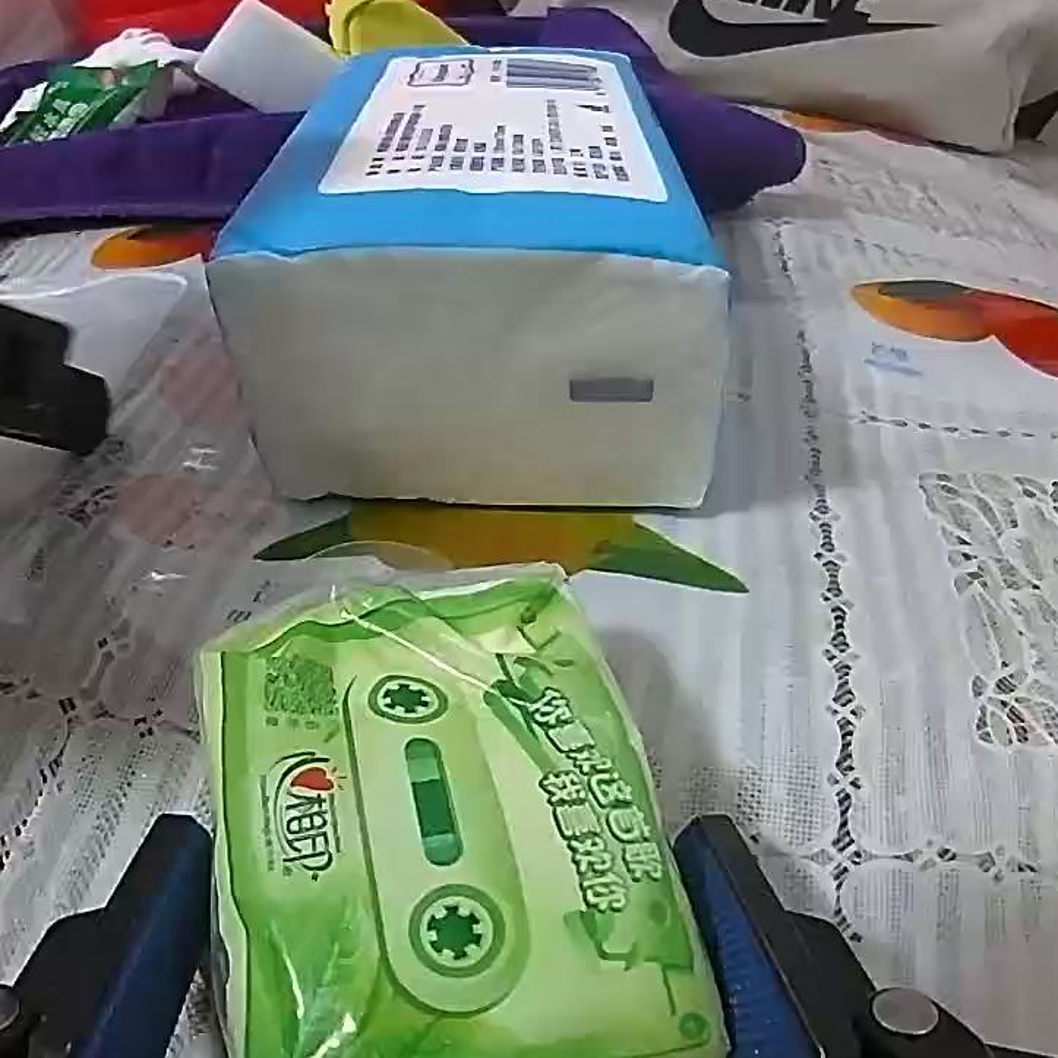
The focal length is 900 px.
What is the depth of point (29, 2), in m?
0.44
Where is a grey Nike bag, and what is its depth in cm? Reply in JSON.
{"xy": [929, 0], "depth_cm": 33.3}
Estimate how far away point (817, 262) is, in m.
0.26
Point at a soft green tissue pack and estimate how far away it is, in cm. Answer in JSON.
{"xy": [449, 912], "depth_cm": 9.4}
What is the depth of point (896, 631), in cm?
14.6
